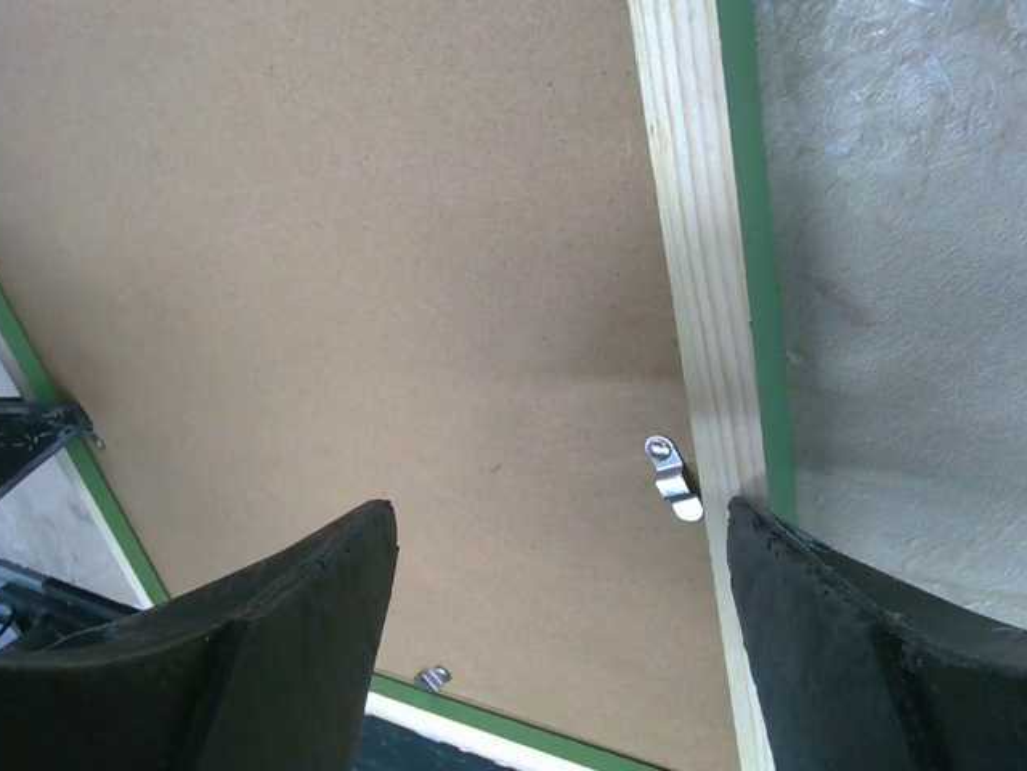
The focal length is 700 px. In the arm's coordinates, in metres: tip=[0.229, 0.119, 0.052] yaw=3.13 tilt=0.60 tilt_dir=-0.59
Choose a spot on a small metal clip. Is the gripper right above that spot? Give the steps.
Small metal clip: pixel (676, 482)
Where the gripper would land: (626, 430)
Error right in the image: about 0.015 m
Error up in the image: about -0.011 m
Image right, in the arm's axes = (cos(yaw), sin(yaw)) = (cos(3.13), sin(3.13)) = (-1.000, 0.012)
Image up, in the arm's axes = (-sin(yaw), cos(yaw)) = (-0.012, -1.000)
Move = error right * image right + error up * image up = 0.015 * (-1.000, 0.012) + (-0.011) * (-0.012, -1.000) = (-0.015, 0.011) m
Goal = tip + move = (0.229, 0.119) + (-0.015, 0.011) = (0.214, 0.130) m
Distance to move = sqrt((-0.015)^2 + 0.011^2) = 0.019 m
Lined up (within 0.02 m)? 0.019 < 0.02, so yes
